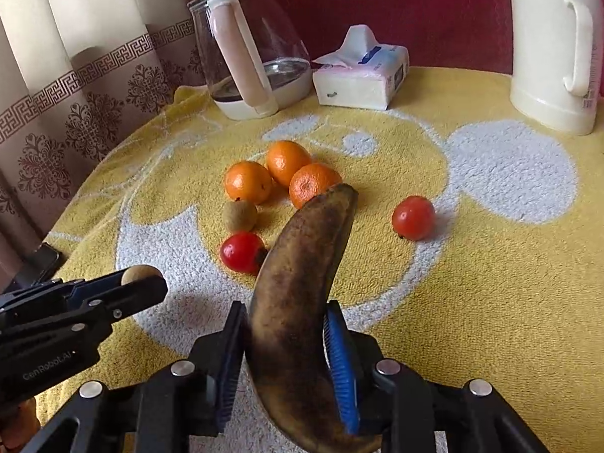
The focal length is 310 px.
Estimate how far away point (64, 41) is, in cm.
50.7
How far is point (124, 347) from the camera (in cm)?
19.0
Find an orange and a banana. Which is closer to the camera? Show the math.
Orange: pixel (248, 181), depth ≈ 24.6 cm
Banana: pixel (286, 364), depth ≈ 9.9 cm
Depths: 9.9 < 24.6
Answer: banana
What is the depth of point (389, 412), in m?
0.065
